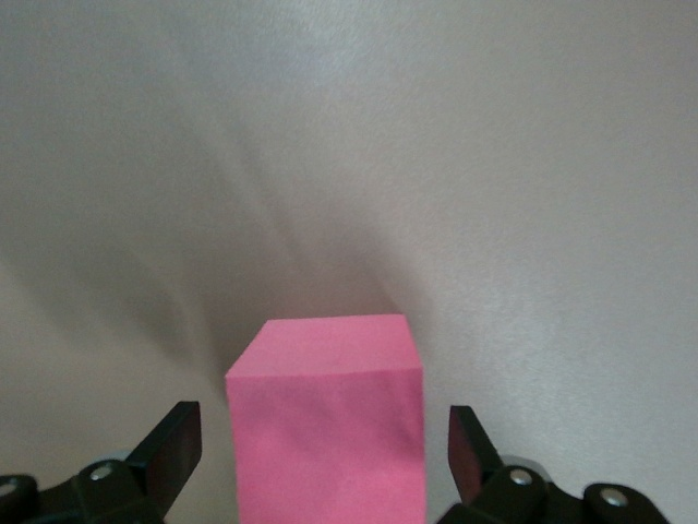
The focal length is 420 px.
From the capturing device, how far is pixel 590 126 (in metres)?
0.169

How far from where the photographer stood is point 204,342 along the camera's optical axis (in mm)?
184

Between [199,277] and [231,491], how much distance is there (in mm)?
102

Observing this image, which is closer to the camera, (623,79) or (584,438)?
(623,79)

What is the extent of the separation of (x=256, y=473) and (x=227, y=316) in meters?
0.073

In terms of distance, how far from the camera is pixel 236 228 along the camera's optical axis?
0.579 feet

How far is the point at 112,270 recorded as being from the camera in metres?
0.180

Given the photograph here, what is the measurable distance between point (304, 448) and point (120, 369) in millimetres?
108

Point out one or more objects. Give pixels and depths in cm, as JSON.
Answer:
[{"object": "red matte foam cube", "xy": [327, 420], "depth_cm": 12.5}]

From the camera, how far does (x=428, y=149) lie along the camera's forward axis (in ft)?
0.560

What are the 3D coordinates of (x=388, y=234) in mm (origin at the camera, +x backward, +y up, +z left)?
(-176, 14, -15)

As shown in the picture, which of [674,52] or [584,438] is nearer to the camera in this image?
[674,52]

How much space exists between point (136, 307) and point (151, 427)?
2.21 inches

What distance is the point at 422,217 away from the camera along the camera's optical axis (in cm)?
17.5

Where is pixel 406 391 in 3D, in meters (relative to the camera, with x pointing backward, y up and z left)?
(-0.124, -0.037, -0.016)

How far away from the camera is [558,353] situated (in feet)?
0.604

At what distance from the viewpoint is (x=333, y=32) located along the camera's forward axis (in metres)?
0.164
